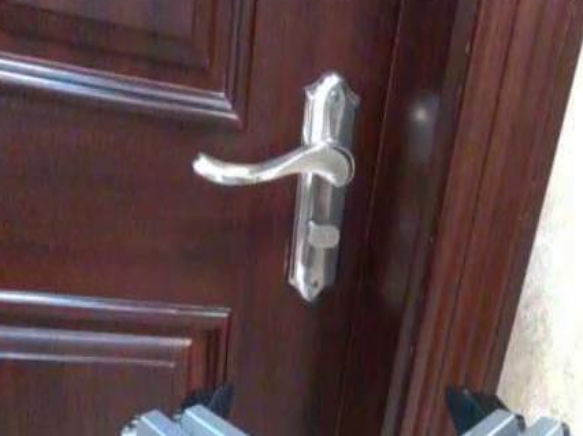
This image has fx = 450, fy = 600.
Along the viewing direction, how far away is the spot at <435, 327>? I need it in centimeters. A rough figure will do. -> 32 centimetres
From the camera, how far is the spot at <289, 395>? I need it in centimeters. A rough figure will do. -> 47 centimetres
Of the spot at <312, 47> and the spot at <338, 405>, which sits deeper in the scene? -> the spot at <338, 405>
